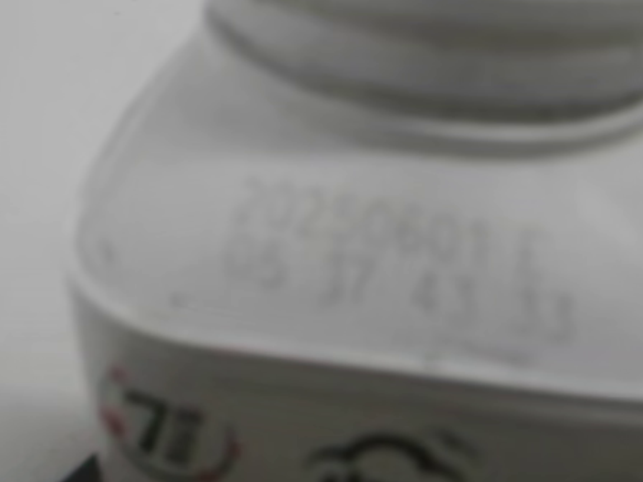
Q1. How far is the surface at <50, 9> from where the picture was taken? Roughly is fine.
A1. 30 centimeters.

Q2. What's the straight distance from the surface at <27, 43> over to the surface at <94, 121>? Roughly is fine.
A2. 7 centimeters.

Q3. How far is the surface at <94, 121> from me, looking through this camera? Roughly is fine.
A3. 23 centimeters.

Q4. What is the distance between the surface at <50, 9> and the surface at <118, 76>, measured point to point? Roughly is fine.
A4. 7 centimeters.

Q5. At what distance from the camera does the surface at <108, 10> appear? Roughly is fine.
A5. 31 centimeters.

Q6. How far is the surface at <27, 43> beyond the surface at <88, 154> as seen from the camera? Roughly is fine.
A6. 6 centimeters.

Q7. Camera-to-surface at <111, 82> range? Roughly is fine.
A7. 25 centimeters.

